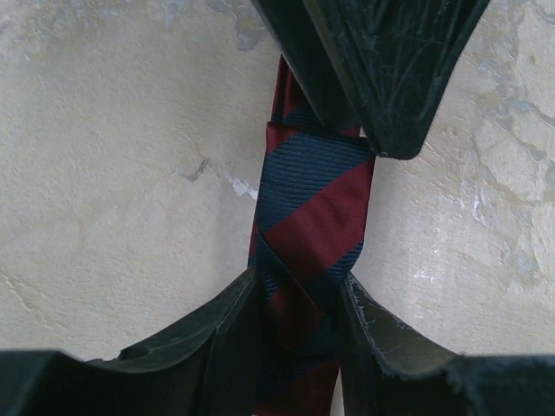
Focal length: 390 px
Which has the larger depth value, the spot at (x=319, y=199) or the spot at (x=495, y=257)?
spot at (x=495, y=257)
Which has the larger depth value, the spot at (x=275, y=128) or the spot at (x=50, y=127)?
spot at (x=50, y=127)
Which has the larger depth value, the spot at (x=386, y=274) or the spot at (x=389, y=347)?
spot at (x=386, y=274)
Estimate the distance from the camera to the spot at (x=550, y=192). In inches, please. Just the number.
6.7
